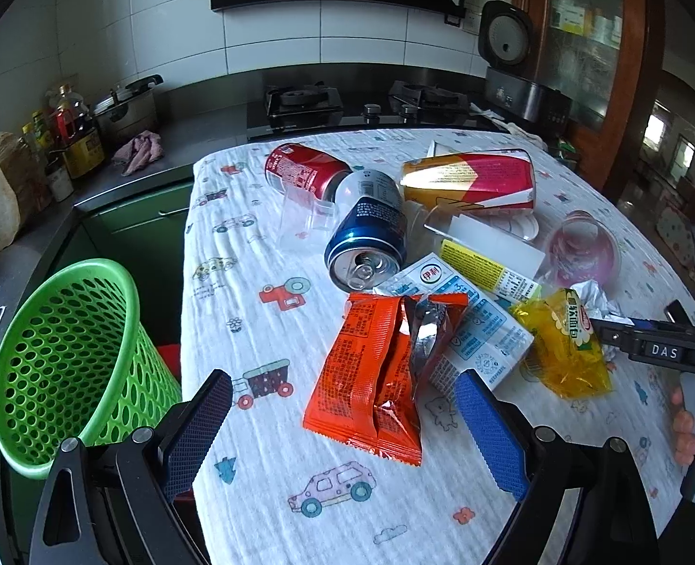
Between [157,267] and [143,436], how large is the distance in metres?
0.720

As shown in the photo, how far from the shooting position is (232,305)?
0.241m

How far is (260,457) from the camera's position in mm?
158

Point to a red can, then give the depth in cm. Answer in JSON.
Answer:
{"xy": [304, 169], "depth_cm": 29.3}

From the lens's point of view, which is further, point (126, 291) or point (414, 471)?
point (126, 291)

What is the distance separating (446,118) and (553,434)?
871 mm

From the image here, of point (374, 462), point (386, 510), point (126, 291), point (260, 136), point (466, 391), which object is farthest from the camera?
point (260, 136)

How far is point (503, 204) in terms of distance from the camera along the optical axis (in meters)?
0.254

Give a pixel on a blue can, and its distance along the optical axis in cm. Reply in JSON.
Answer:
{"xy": [371, 236], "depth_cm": 20.8}

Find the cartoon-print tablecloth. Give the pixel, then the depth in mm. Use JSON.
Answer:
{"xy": [343, 509], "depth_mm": 138}

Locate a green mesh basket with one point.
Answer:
(70, 365)

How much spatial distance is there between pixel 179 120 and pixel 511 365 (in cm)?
109.9

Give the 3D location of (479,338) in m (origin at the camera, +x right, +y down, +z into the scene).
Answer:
(0.086, 0.036, 0.176)

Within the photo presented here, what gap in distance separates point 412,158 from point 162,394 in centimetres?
49.6

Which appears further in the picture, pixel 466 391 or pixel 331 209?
pixel 331 209

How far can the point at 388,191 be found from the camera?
0.810 ft

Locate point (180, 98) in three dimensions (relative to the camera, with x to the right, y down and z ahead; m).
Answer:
(-0.569, -0.635, 0.745)

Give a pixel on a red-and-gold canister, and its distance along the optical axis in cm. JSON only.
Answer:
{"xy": [472, 178], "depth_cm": 26.0}

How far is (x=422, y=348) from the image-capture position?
5.66 inches

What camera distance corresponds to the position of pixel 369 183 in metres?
0.244

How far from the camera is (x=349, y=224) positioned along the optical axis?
0.706 ft

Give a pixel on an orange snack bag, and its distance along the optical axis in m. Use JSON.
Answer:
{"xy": [376, 379], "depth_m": 0.140}

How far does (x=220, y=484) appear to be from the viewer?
14.2 cm
